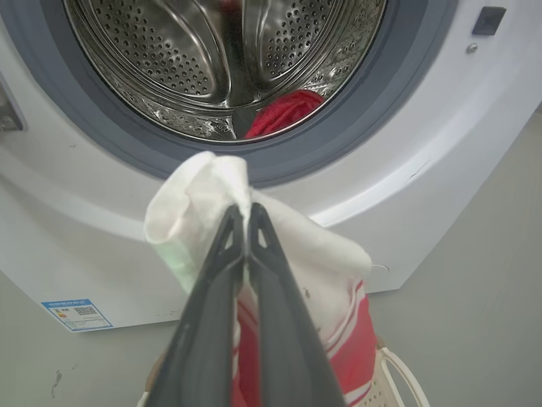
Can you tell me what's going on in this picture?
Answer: A gripper holds up a white and red cloth in front of an open white front-loading washing machine with a red cloth inside its drum.
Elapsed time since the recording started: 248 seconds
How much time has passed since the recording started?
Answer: 248 seconds
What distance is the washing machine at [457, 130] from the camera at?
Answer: approx. 0.298 meters
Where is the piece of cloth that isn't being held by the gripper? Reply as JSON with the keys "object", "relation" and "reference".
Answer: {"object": "red cloth", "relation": "in", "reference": "washing machine drum"}
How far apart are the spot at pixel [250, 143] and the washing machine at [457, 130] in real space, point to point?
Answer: approx. 0.231 meters
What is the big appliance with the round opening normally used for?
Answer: Washing clothes
